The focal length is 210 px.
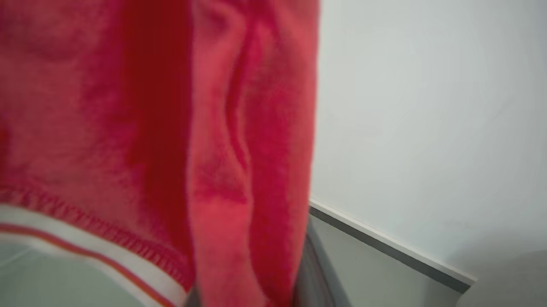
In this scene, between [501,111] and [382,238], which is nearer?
[501,111]

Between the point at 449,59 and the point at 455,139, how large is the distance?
15.5cm

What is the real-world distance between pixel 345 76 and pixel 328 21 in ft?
0.426

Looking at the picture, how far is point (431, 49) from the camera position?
375 millimetres

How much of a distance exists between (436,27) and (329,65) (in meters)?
0.222

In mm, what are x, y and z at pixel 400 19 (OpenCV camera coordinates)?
(247, -293, 386)

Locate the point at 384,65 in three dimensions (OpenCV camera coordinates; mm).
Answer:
(241, -226, 439)

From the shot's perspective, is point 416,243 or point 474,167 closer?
point 474,167

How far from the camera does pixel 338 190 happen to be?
2.198 ft

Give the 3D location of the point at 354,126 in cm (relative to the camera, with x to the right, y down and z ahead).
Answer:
(21.5, -11.5, 54.2)

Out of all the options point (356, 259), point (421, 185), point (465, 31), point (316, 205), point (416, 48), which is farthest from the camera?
point (316, 205)

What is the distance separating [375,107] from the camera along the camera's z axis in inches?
19.19

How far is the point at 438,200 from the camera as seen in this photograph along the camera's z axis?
18.90 inches

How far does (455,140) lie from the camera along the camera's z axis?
40.9cm

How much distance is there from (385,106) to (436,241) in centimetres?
37.4

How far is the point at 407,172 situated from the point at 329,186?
0.236 meters

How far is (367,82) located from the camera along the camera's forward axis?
47.6 cm

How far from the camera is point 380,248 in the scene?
0.646m

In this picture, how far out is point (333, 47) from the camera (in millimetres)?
492

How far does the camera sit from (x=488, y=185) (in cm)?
40.2

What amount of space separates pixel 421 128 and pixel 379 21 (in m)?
0.238

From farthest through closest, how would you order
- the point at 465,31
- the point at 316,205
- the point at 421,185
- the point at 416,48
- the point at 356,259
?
the point at 316,205 → the point at 356,259 → the point at 421,185 → the point at 416,48 → the point at 465,31
